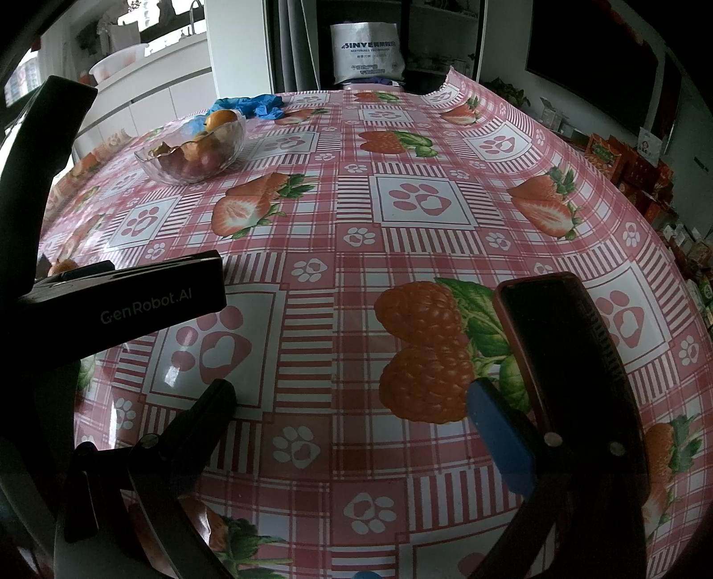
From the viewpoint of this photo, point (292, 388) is twelve centimetres away.
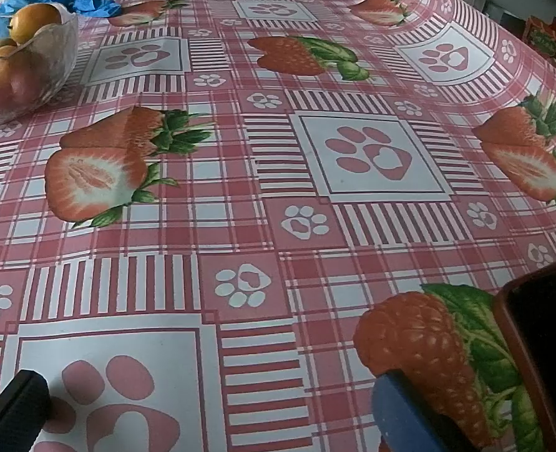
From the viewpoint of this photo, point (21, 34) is nineteen centimetres away.
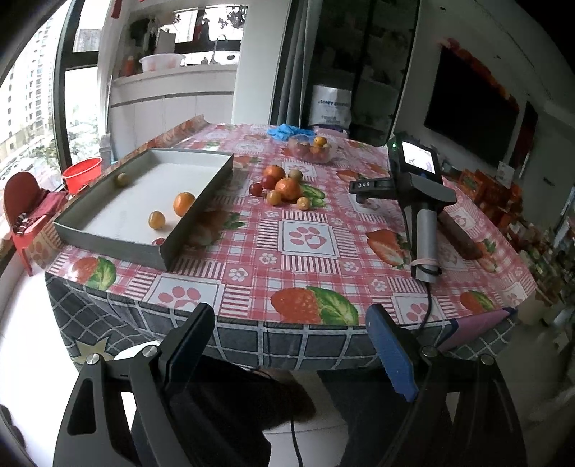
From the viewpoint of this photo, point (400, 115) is one hundred eighty-one centimetres away.
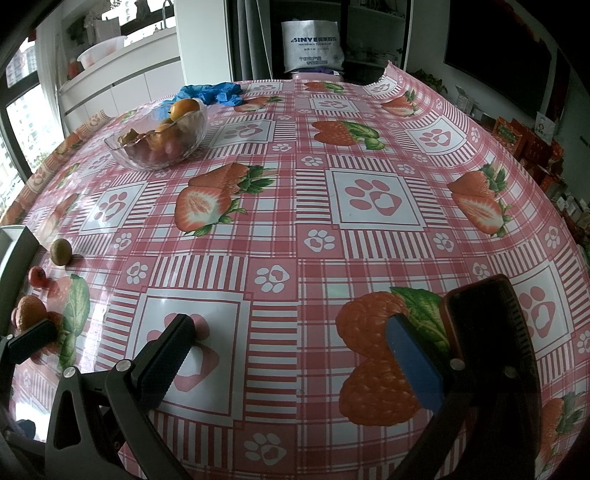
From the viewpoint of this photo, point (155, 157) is nineteen centimetres away.
